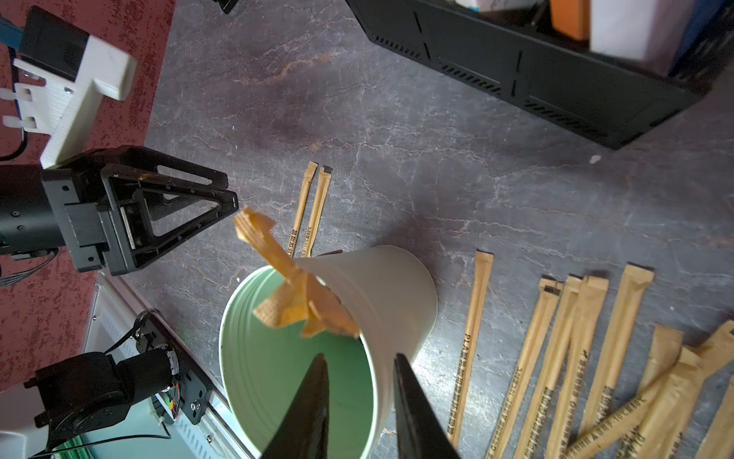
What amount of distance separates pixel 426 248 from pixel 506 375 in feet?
0.409

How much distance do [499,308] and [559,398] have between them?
0.072m

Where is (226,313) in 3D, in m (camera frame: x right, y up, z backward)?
(-0.082, -0.050, -0.156)

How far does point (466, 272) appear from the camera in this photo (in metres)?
0.243

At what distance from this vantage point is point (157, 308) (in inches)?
18.34

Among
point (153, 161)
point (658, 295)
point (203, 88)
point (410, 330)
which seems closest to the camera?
point (410, 330)

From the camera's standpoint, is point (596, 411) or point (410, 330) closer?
point (410, 330)

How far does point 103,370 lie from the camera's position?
34.1cm

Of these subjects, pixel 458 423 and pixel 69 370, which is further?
pixel 69 370

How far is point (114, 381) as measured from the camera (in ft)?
1.113

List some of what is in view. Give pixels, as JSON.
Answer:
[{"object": "straw tops", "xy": [301, 306]}]

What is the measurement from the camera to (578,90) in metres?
0.163

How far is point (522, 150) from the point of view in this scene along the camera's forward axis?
22.5cm

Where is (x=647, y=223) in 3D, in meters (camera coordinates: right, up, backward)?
(0.211, 0.001, -0.190)

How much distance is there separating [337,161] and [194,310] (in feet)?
1.101

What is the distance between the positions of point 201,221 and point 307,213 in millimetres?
134

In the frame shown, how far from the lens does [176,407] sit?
41.0 cm

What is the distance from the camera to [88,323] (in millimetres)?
575
